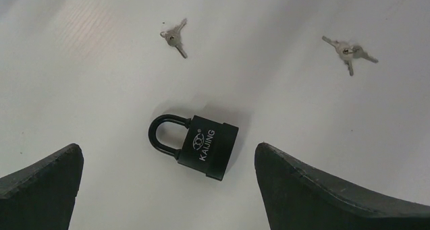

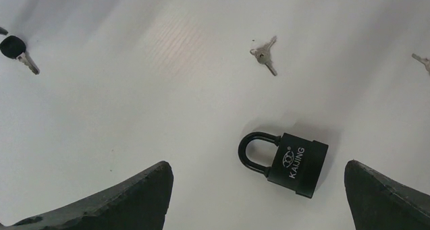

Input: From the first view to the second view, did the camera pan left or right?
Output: Left
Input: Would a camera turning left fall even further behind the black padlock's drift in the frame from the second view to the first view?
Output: No
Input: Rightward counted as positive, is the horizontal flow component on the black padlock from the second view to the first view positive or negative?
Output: Negative
